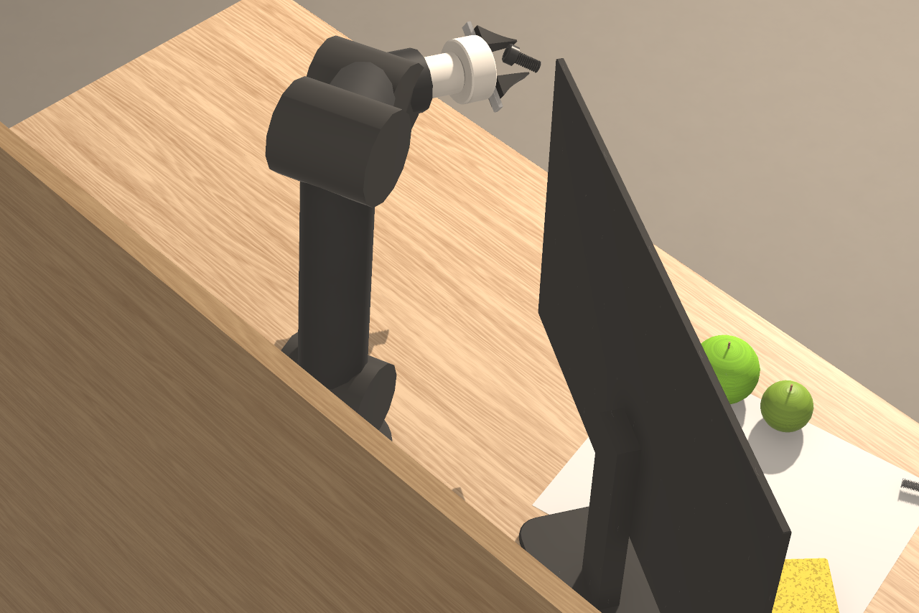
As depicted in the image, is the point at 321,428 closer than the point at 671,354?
Yes

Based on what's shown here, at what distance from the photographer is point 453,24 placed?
3788mm

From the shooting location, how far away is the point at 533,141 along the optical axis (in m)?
3.55

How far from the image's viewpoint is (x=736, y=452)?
5.033 feet

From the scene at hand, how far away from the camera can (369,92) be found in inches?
76.42

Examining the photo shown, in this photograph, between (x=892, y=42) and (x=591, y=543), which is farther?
(x=892, y=42)

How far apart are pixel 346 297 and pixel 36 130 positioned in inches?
31.50

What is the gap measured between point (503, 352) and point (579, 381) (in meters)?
0.28

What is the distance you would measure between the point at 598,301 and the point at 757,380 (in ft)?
1.29

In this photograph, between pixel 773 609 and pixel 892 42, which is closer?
pixel 773 609

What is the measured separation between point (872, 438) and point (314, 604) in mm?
821

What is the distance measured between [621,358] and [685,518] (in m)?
0.19

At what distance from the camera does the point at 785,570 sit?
6.577ft

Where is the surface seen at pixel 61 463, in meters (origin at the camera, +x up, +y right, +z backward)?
(-0.169, -0.429, -1.988)

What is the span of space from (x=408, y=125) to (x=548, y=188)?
21.3 cm

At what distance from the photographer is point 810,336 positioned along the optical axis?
3.21 m

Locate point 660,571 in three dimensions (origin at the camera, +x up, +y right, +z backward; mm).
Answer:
(-263, 199, -1826)

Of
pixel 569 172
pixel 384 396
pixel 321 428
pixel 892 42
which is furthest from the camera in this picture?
pixel 892 42

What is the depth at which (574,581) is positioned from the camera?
6.642 feet

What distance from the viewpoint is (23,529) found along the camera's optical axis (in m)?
2.24

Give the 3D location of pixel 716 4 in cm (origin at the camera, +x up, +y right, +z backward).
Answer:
(63.0, 53.5, -384.7)

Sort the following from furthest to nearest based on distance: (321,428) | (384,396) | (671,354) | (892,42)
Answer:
(892,42) → (384,396) → (671,354) → (321,428)

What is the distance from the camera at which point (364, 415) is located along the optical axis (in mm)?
2017
